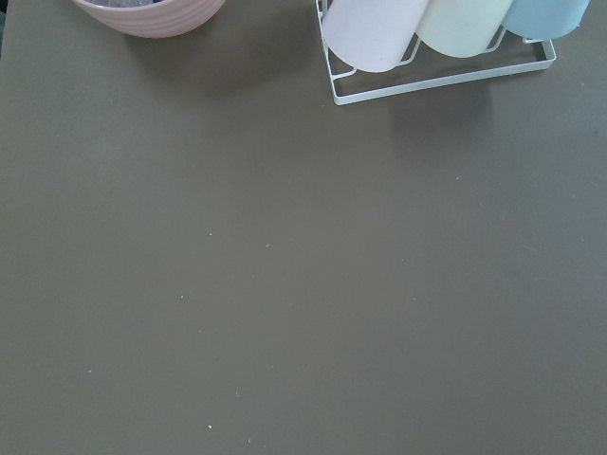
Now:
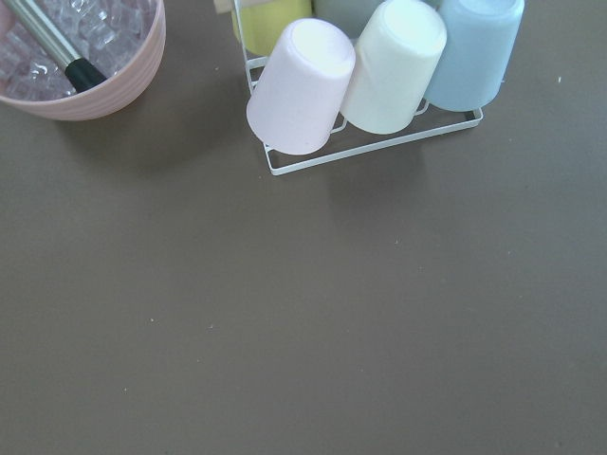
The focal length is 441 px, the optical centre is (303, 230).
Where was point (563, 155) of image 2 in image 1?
out of view
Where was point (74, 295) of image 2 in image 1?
[136, 206]
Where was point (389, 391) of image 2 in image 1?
[439, 321]
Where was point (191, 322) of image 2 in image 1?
[247, 240]
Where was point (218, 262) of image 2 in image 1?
[277, 184]
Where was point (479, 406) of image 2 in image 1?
[531, 343]
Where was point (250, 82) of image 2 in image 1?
[319, 12]
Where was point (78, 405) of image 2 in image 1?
[135, 308]
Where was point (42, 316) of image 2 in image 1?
[105, 223]
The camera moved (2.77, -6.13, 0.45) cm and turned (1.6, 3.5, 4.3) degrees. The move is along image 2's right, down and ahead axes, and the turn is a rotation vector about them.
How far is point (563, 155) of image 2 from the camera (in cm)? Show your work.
Match in image 1: out of view, so can't triangulate
Estimated depth ~ 45.6 cm
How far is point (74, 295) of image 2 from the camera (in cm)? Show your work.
Match in image 1: (136, 206)
Lens distortion: small
Corrected for the turn = (136, 206) rotated by (-1.6, -3.5, -4.3) degrees = (104, 232)
Parallax in y = 232 - 295 = -63 px
Pixels from centre = 232 - 230 = 2 px
Depth = (focal length * move down - pixels from centre * move ahead) / parallax = (441 * (-6.13) - 2 * 0.45) / (-63) = (-2703.33 - 0.9) / (-63) = -2704.23 / (-63) = 42.9 cm
